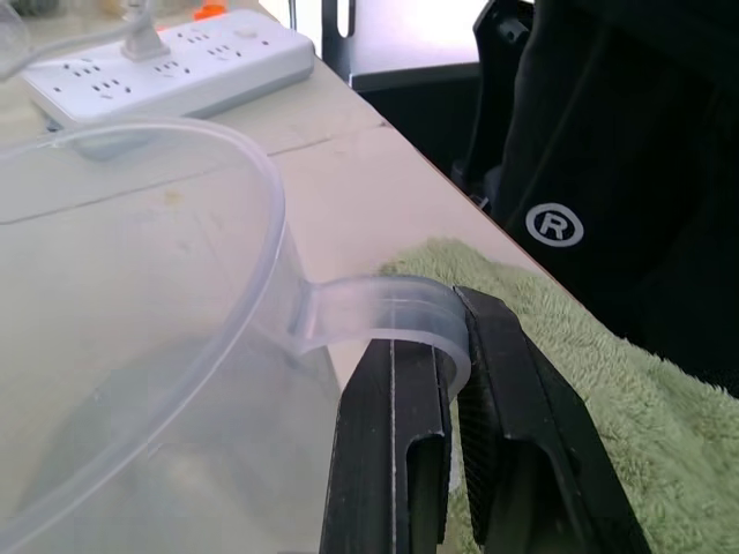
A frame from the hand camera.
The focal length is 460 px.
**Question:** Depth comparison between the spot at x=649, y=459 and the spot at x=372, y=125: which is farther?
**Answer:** That would be the spot at x=372, y=125.

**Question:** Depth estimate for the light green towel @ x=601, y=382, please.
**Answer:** 14.5 cm or so.

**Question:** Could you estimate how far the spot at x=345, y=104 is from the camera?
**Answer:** Somewhere near 34.3 cm.

